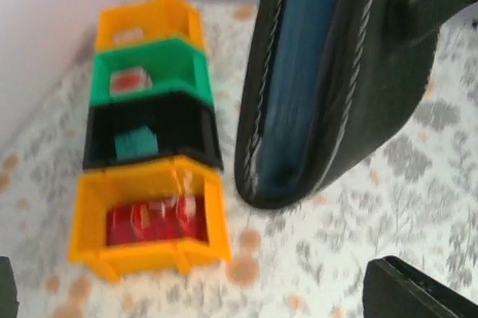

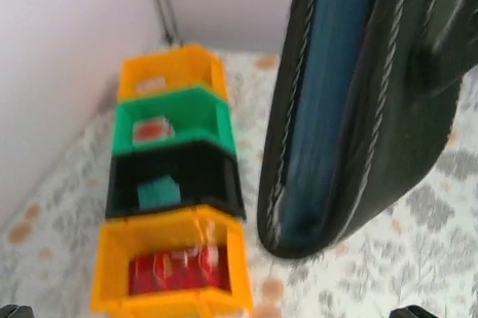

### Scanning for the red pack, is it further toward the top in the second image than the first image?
no

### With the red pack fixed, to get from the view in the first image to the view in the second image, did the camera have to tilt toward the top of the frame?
yes

